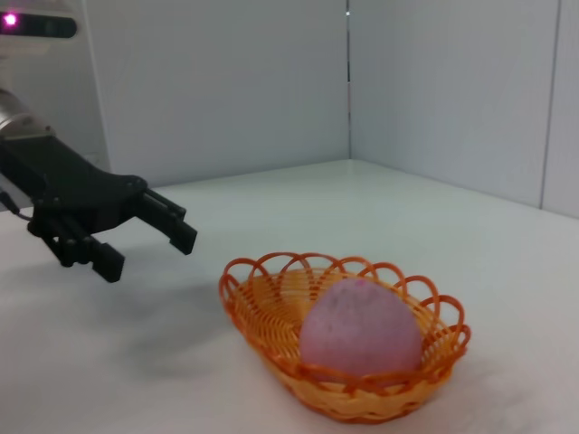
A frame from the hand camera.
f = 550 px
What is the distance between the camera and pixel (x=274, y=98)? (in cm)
88.7 cm
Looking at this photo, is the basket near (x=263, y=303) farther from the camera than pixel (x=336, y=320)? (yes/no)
Yes
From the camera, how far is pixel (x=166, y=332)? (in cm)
39.2 cm
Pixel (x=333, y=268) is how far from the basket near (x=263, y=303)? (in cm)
5.8 cm
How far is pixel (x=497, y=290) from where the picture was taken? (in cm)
42.7 cm
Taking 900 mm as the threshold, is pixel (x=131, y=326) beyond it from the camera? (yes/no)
No
